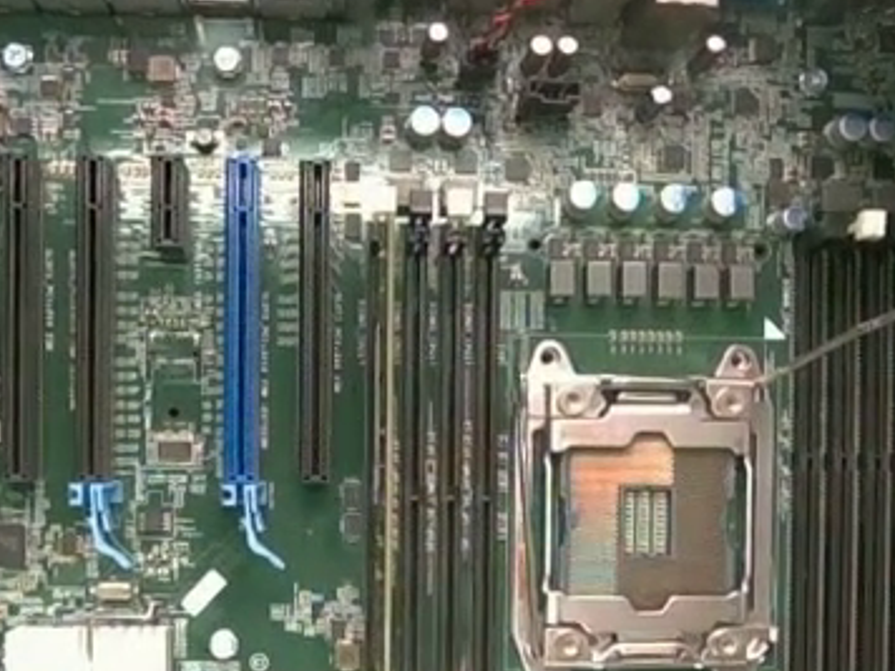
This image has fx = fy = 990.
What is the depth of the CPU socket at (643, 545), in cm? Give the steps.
Physical span ≈ 8.4 cm
Opposite edges: (642, 670), (646, 376)
Span in the image = sqrt((646 - 642)^2 + (670 - 376)^2) = 294 px
Distance from the camera = focal length * physical span / span in the image = 990 * 8.4 / 294 = 28.3 cm
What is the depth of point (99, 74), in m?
0.278
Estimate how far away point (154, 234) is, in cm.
26.9
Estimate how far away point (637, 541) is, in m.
0.285
